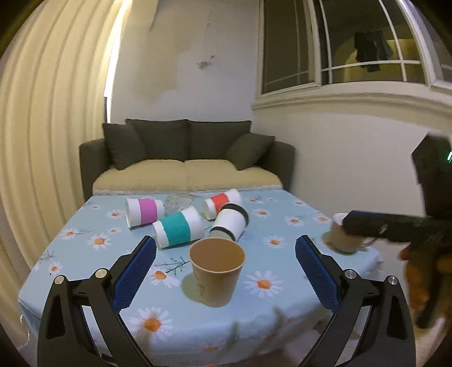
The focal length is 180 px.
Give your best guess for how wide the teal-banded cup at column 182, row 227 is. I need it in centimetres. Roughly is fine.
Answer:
About 6 cm.
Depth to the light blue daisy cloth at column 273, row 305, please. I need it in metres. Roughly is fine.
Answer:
About 0.21 m.
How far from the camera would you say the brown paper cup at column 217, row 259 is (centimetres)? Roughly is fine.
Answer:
About 23 cm.
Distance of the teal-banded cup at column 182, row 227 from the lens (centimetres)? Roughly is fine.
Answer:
About 32 cm.
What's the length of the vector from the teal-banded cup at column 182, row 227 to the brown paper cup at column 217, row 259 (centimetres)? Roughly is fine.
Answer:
About 12 cm.
